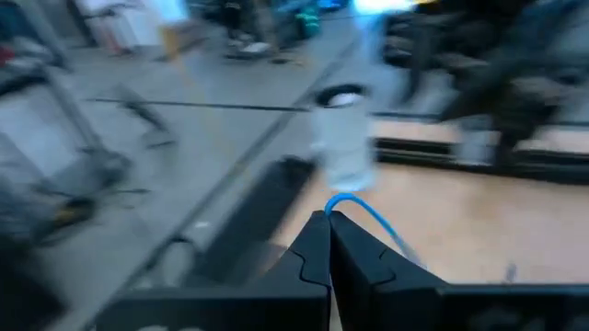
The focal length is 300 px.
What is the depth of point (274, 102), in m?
3.152
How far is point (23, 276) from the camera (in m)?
1.323
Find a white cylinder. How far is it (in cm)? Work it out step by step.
Pixel: (340, 115)
Edge pixels: (317, 141), (369, 135)
Span in pixels = √((369 - 317)² + (141 - 135)²) = 52 px
Actual span ≈ 9.4 cm
Distance = focal length · actual span / span in pixels = 300 · 9.4 / 52 = 54.2 cm
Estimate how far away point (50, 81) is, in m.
2.202
